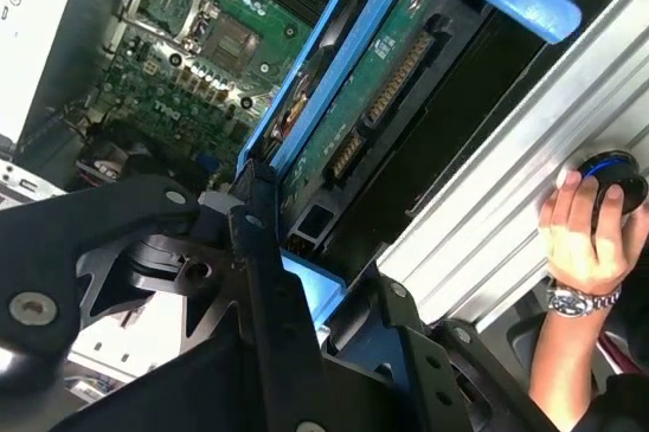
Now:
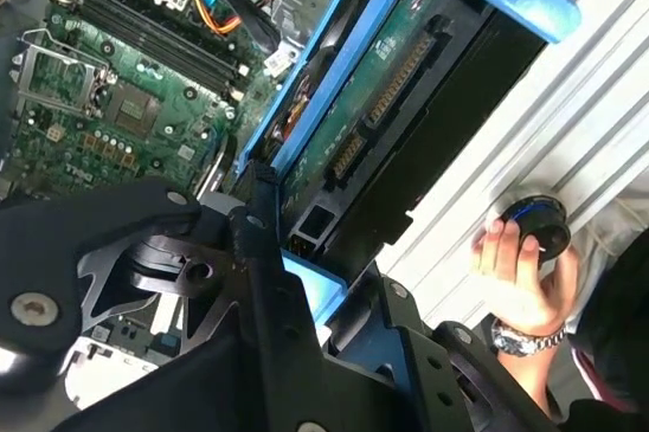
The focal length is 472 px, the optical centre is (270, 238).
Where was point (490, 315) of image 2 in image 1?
[546, 277]
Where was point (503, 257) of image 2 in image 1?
[578, 209]
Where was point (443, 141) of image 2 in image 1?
moved
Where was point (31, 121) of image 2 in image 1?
[129, 52]
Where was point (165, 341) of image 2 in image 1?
hidden
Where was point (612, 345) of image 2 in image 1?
[646, 322]
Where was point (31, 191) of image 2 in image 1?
[117, 127]
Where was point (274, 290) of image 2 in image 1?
on the gripper
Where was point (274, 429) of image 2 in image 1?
on the gripper
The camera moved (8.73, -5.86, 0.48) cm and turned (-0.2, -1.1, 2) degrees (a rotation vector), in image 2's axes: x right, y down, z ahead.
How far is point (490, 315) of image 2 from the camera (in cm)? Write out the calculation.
Same point in image 1: (546, 277)
Lens distortion: small
Corrected for the turn = (546, 277) rotated by (0.2, 1.1, -2) degrees = (559, 266)
Parallax in x = 559 − 490 = 69 px
Pixels from centre = 559 − 270 = 289 px
Depth = (focal length × move right − pixels from centre × move ahead) ÷ parallax = (472 × 8.73 − 289 × 0.48) ÷ 69 = (4120.56 − 138.72) ÷ 69 = 3981.84 ÷ 69 = 57.7 cm
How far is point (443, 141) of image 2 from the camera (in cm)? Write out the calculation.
Same point in image 1: it moved, so can't triangulate
Depth by eye ≈ 11.0 cm
